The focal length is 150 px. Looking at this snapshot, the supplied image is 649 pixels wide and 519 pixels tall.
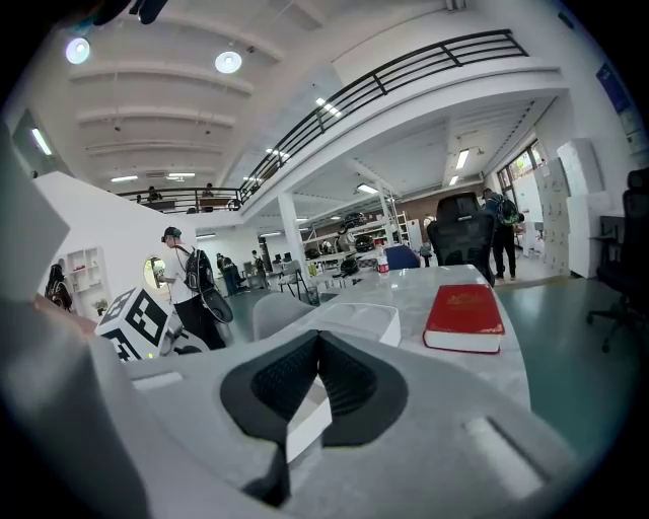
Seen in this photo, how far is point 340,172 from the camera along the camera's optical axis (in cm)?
332.3

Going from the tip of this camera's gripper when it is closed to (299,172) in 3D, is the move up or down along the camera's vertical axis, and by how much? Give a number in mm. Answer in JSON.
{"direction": "up", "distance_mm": 1694}

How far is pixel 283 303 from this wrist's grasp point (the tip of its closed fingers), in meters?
0.80

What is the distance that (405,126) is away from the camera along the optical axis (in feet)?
5.07

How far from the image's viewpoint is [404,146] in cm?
243.7

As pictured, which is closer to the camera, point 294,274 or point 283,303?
point 283,303

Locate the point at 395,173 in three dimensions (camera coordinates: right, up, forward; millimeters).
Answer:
(2066, 2305, 3725)

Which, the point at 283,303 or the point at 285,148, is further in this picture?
the point at 285,148

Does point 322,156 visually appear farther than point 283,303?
Yes

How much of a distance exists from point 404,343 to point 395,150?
3.55 m

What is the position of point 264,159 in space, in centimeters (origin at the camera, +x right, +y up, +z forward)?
(-155.1, 263.0, 361.7)

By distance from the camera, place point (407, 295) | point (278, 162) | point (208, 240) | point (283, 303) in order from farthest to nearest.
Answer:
point (208, 240) → point (278, 162) → point (283, 303) → point (407, 295)

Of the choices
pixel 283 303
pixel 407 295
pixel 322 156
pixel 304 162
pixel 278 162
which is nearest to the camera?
pixel 407 295

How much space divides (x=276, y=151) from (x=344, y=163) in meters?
2.12

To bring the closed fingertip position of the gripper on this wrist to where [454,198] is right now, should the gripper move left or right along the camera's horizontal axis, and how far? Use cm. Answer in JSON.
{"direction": "right", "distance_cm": 87.5}

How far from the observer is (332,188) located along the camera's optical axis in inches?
164.66

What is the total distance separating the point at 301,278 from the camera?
10.001 ft

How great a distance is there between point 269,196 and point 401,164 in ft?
11.03

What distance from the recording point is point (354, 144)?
196.6 cm

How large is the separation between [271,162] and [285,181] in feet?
4.75

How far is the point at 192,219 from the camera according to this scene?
397.4 centimetres

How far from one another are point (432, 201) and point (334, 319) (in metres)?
5.80

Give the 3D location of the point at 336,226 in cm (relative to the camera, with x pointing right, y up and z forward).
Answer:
(43.3, 89.9, 450.2)

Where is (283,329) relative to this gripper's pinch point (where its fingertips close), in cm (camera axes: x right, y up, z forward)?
(-13.5, -22.1, 42.7)

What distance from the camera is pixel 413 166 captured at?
129.90 inches

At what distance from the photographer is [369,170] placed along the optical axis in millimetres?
3317

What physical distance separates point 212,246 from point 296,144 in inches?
176.13
